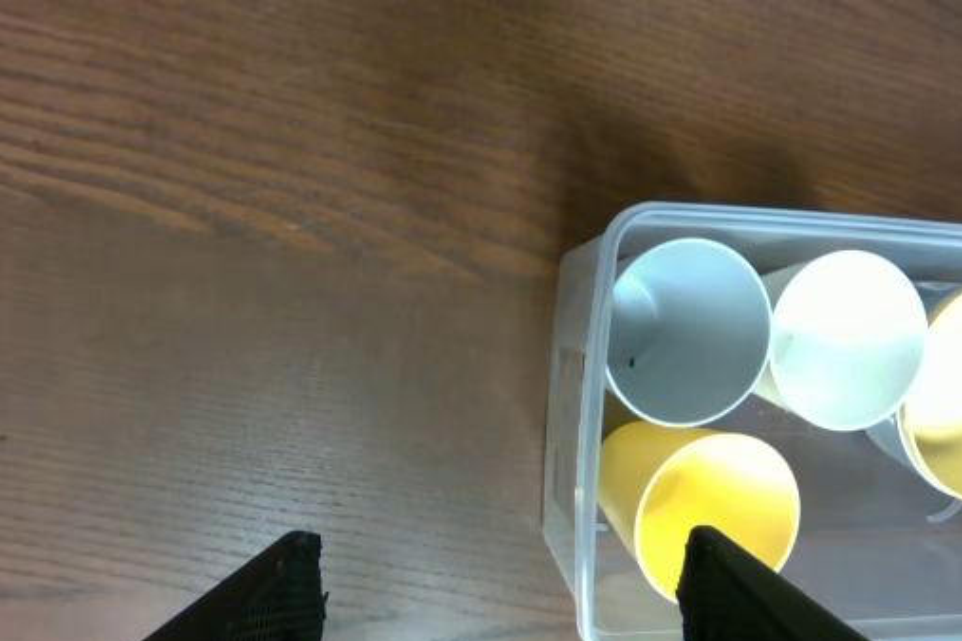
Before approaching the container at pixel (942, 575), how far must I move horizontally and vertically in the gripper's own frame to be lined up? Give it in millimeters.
Right by 271 mm, then down by 214 mm.
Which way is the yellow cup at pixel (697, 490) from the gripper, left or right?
Right.
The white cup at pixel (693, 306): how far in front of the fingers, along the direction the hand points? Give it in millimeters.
Approx. 207 mm.
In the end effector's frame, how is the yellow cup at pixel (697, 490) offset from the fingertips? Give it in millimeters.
Right by 105 mm, then down by 131 mm, then forward by 174 mm.
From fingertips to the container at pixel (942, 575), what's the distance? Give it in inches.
Approx. 15.6 in.
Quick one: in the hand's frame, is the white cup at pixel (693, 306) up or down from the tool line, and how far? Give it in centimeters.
Down by 4.5 cm.
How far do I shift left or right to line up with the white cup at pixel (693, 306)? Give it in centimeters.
Right by 10.0 cm.
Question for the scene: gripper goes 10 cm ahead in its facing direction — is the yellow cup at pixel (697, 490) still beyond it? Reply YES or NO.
YES.
